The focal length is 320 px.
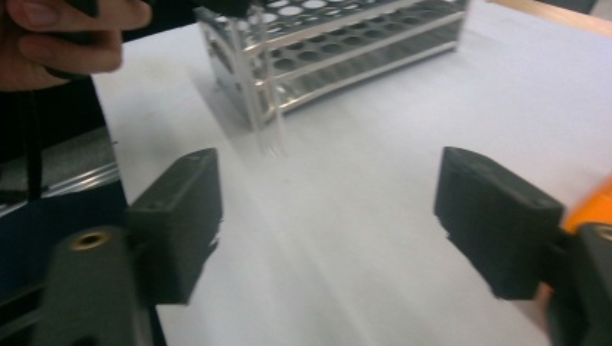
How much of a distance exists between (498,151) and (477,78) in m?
0.10

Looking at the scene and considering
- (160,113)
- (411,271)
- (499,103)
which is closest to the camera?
(411,271)

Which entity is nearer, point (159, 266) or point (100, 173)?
point (159, 266)

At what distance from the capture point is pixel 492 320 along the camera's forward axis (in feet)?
0.52

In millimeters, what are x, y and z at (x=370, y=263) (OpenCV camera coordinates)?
(38, 52, 185)

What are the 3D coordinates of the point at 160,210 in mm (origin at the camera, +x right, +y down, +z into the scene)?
(-30, 8, 66)

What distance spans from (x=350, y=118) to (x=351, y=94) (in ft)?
0.12

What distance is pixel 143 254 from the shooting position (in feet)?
0.22

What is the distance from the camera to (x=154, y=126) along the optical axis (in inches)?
11.37

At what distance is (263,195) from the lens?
225 mm

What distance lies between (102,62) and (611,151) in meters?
0.35

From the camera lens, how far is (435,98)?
28.8 centimetres

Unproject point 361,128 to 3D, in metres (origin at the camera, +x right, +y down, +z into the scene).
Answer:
(0.047, -0.038, 0.268)

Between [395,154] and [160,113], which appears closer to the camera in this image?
[395,154]

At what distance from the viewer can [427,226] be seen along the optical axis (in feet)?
0.65

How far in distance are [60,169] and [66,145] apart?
107 millimetres

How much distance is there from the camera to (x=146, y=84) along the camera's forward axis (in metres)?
0.34

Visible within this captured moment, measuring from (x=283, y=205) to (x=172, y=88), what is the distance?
20.2cm

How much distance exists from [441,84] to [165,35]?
1.159ft

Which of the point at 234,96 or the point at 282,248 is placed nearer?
the point at 282,248

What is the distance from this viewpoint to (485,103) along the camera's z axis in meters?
0.28

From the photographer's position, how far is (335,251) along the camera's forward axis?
0.631 feet

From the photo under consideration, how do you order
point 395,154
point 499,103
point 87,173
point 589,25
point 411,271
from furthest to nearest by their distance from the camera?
point 87,173 > point 589,25 > point 499,103 > point 395,154 > point 411,271
